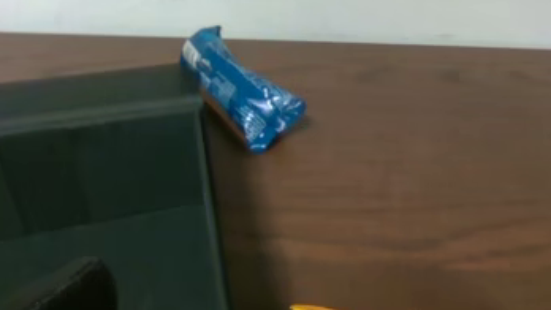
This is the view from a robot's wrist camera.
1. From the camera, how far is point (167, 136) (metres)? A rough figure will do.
Looks like 0.34 metres.
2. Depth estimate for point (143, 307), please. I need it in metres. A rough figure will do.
About 0.31 metres from the camera.
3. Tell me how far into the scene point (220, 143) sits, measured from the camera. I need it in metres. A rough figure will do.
Looks like 0.44 metres.
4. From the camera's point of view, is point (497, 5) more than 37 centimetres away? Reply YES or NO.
YES
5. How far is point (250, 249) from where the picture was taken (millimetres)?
Point (250, 249) sits about 342 millimetres away.
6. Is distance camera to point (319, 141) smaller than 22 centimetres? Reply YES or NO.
NO
